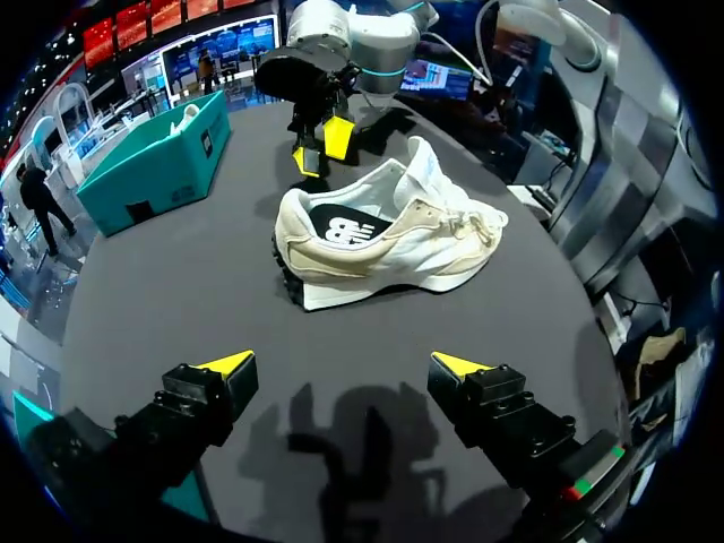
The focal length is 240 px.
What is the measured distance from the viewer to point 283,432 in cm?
17.9

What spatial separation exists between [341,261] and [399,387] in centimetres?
13.3

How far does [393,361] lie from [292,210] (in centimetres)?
16.9

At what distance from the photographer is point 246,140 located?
51.1 cm

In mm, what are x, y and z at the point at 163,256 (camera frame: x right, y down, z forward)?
(-299, -21, 292)

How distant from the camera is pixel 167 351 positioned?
0.212 m

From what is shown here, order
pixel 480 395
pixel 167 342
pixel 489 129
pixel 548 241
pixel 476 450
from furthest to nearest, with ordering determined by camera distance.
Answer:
pixel 489 129 > pixel 548 241 > pixel 167 342 > pixel 476 450 > pixel 480 395

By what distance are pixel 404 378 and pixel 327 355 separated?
0.261 ft

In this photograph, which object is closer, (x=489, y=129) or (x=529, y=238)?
(x=529, y=238)

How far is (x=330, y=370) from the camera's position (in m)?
0.218

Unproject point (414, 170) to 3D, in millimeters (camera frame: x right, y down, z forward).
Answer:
(48, -77, 171)

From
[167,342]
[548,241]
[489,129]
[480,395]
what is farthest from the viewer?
[489,129]

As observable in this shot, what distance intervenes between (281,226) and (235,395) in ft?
0.470

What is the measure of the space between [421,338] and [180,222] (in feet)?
1.370

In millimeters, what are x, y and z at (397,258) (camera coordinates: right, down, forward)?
(40, -10, 213)

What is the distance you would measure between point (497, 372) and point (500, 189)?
474 mm

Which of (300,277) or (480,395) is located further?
(300,277)

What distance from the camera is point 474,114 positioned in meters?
2.799

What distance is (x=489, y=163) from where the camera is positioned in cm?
205.3

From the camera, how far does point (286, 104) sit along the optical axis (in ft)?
2.302

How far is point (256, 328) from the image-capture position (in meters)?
0.240

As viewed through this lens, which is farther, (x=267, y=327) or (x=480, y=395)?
(x=267, y=327)

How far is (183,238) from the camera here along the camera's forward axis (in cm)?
31.4
